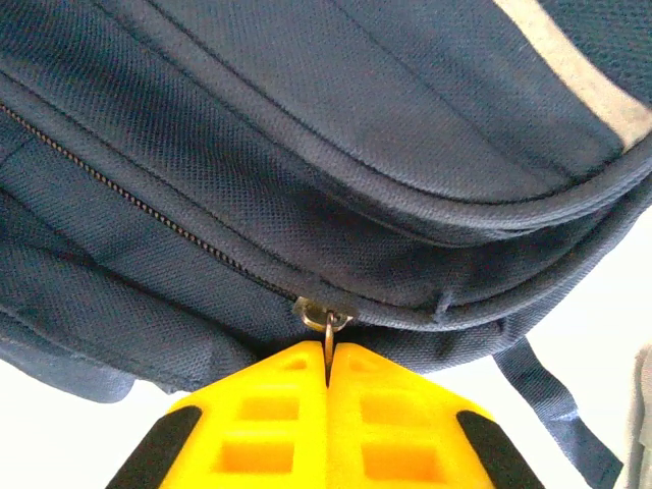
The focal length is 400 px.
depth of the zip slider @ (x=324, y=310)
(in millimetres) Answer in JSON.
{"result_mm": 89}

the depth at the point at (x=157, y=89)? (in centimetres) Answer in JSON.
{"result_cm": 8.2}

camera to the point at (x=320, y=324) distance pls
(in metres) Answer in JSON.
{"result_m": 0.087}

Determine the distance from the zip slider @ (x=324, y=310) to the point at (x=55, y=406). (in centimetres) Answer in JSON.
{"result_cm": 13.6}

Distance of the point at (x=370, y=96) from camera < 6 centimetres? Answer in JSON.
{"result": false}

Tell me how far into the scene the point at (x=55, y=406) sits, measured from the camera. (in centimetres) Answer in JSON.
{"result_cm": 15.6}

